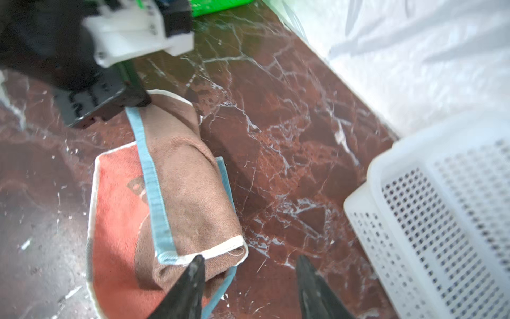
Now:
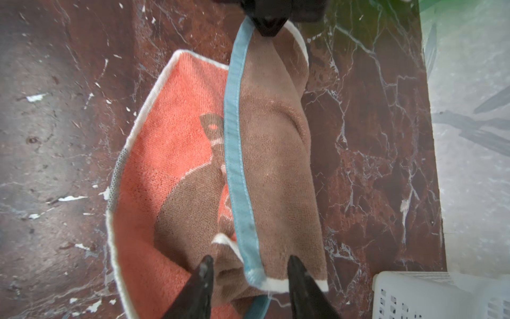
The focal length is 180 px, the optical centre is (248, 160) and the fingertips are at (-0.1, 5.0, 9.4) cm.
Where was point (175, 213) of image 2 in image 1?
[146, 258]
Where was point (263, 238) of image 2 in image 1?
[177, 234]
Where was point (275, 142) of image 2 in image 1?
[182, 167]
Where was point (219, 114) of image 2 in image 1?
[139, 174]
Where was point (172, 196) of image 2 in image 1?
[138, 249]
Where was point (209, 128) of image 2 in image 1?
[134, 189]
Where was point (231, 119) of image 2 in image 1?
[149, 172]
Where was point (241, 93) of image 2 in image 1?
[149, 150]
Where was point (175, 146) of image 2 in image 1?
[125, 215]
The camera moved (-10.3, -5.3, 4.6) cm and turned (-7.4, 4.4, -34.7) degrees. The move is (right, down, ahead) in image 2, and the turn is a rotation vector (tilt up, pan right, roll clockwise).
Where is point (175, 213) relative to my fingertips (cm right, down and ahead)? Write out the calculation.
Same point in image 1: (146, 258)
Lens distortion: small
Without the rotation = (146, 258) rotated by (7.4, -4.4, 34.7) degrees = (99, 157)
Parallax in x = 99 - 175 = -76 px
Pixels from centre = 99 - 248 = -149 px
Depth = (focal length * move right - pixels from centre * move ahead) / parallax = (180 * (-10.3) - (-149) * 4.6) / (-76) = (-1854 - (-685.4)) / (-76) = -1168.6 / (-76) = 15.4 cm
Right of the camera ≈ -6.2 cm
Down from the camera ≈ 4.2 cm
Offset = (right, down, depth) - fingertips = (-6.2, 4.2, 15.4) - (-0.1, 5.0, 9.4) = (-6.1, -0.8, 6.0) cm
If I closed now, would that point be between the fingertips? no
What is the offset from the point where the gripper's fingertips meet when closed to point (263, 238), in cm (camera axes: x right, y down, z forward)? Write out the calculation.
Same point in image 1: (177, 234)
Lens distortion: small
Without the rotation = (177, 234) rotated by (7.4, -4.4, 34.7) degrees = (140, 154)
Parallax in x = 140 - 263 = -123 px
Pixels from centre = 140 - 248 = -108 px
Depth = (focal length * move right - pixels from centre * move ahead) / parallax = (180 * (-10.3) - (-108) * 4.6) / (-123) = (-1854 - (-496.8)) / (-123) = -1357.2 / (-123) = 11.0 cm
Right of the camera ≈ 0.9 cm
Down from the camera ≈ 4.5 cm
Offset = (right, down, depth) - fingertips = (0.9, 4.5, 11.0) - (-0.1, 5.0, 9.4) = (1.0, -0.5, 1.6) cm
If I closed now, would that point be between the fingertips? no
